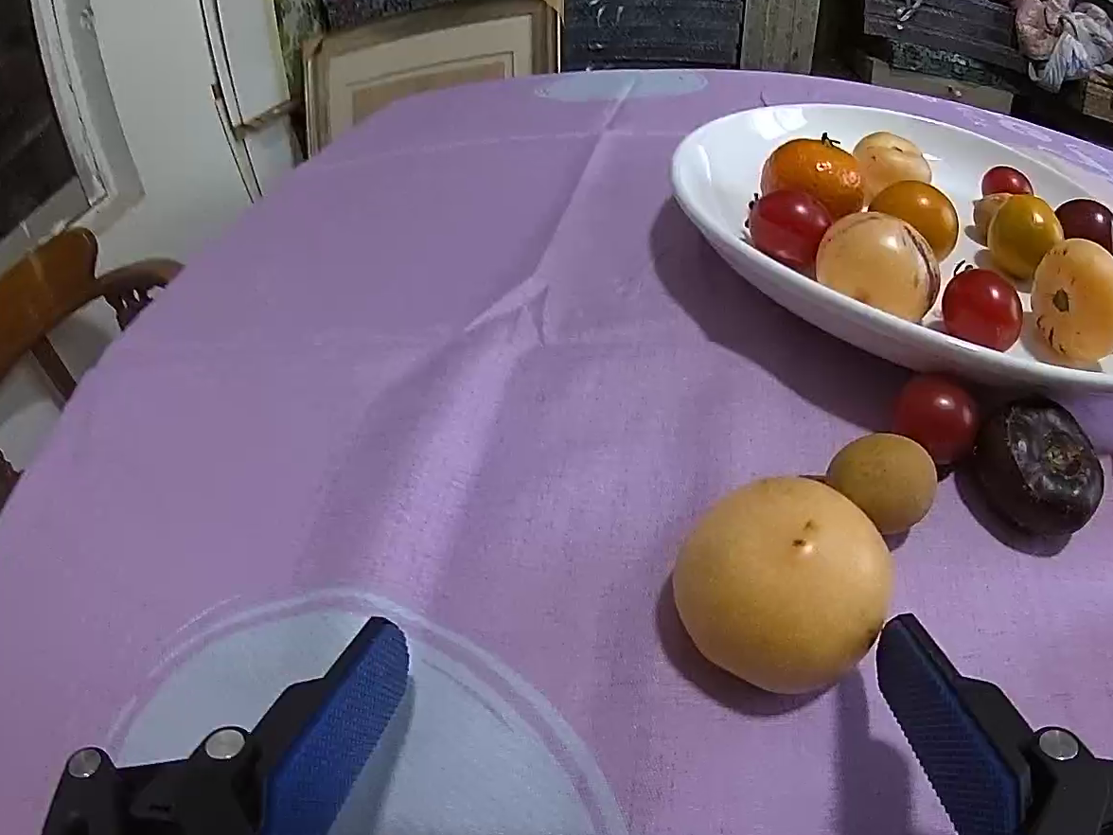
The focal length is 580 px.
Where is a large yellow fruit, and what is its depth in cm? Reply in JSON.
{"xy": [784, 570], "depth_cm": 10.6}
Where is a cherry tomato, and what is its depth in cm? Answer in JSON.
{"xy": [979, 305], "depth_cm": 16.5}
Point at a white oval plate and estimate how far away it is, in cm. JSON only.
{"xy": [715, 168], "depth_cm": 25.3}
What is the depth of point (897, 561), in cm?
14.3
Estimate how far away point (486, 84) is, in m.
0.528
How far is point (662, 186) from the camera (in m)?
0.299
